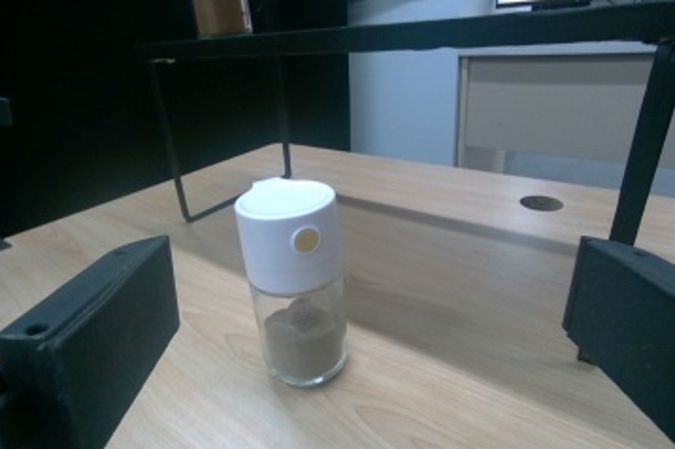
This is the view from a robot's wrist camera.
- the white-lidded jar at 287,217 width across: 72 millimetres
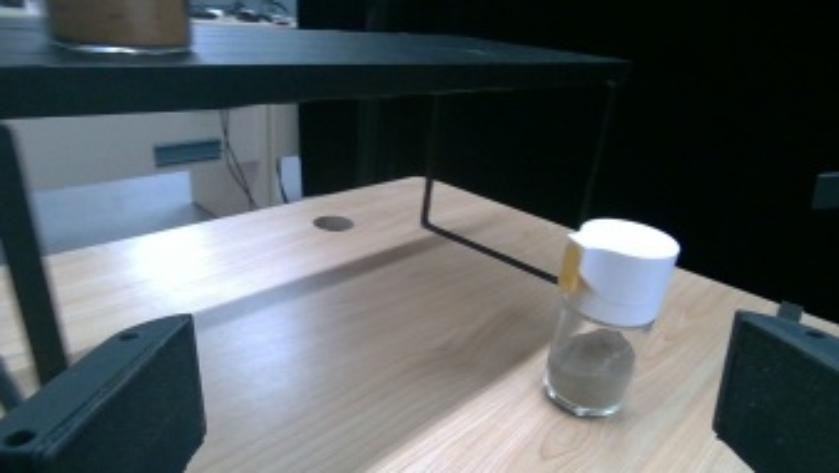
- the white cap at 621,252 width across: 65 millimetres
